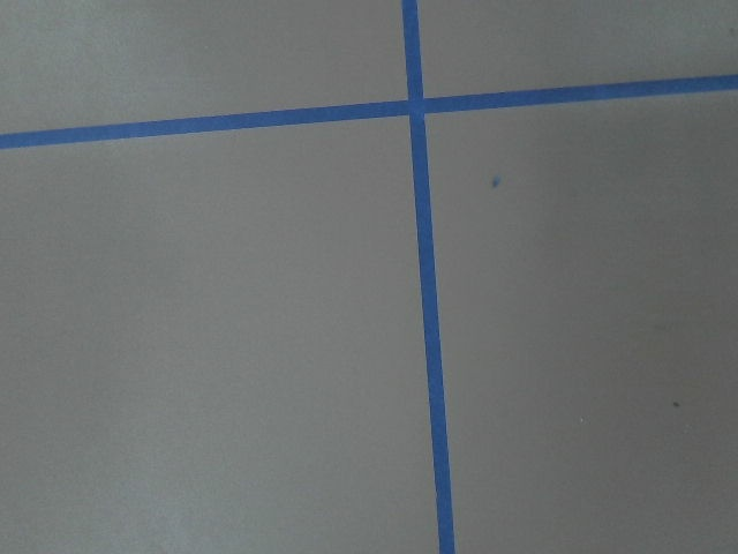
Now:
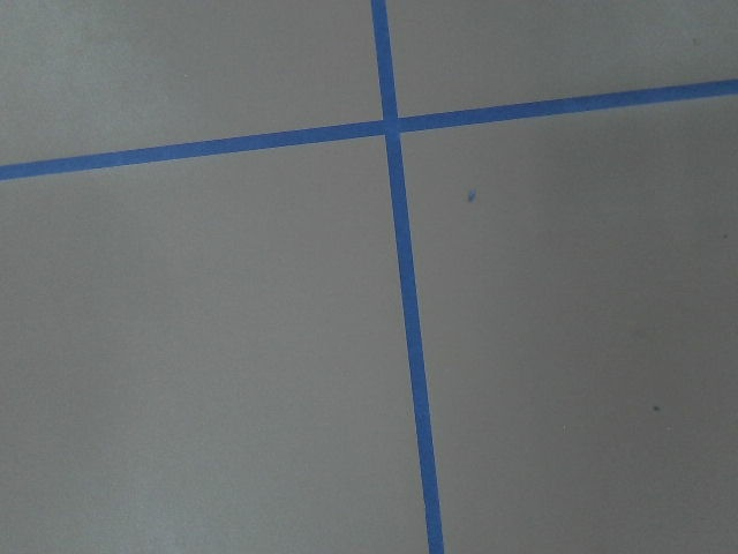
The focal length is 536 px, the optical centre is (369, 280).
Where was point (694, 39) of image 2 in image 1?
[731, 29]
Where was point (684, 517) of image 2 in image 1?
[698, 516]
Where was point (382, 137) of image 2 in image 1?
[406, 118]
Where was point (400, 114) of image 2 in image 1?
[426, 95]
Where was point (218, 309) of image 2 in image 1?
[232, 289]
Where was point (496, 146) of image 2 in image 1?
[523, 131]
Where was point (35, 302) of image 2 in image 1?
[44, 275]
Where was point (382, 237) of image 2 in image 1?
[402, 220]
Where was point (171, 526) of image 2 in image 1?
[176, 508]
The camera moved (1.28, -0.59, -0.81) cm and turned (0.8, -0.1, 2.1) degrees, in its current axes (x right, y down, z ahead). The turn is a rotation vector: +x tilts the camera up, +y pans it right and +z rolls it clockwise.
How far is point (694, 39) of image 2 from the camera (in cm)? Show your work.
In image 1: (731, 29)
Lens distortion: small
With the camera's turn undone = (731, 29) rotated by (-0.8, 0.1, -2.1) degrees = (721, 25)
Disparity in x = 721 - 694 = 27 px
Pixels from centre = 721 - 369 = 352 px
Depth = (focal length × move right - pixels from centre × move ahead) / disparity = (536 × 1.28 - 352 × (-0.81)) / 27 = (686.08 - (-285.12)) / 27 = 971.2 / 27 = 36.0 cm
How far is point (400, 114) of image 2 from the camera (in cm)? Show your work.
In image 1: (426, 95)
Lens distortion: small
With the camera's turn undone = (426, 95) rotated by (-0.8, 0.1, -2.1) degrees = (420, 101)
Disparity in x = 420 - 400 = 20 px
Pixels from centre = 420 - 369 = 51 px
Depth = (focal length × move right - pixels from centre × move ahead) / disparity = (536 × 1.28 - 51 × (-0.81)) / 20 = (686.08 - (-41.31)) / 20 = 727.39 / 20 = 36.4 cm
